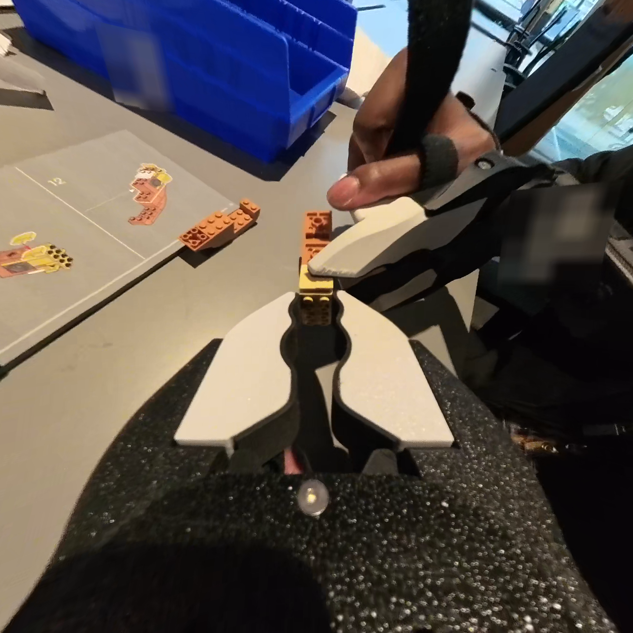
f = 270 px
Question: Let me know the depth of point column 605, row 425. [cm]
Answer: roughly 19.4 centimetres

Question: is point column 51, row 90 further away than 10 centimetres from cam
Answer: yes

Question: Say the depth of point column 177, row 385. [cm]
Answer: roughly 7.6 centimetres

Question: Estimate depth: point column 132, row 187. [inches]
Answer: roughly 8.3 inches

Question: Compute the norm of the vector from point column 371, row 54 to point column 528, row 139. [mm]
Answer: roughly 1271 millimetres

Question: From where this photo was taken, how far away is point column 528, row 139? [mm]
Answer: roughly 1224 millimetres

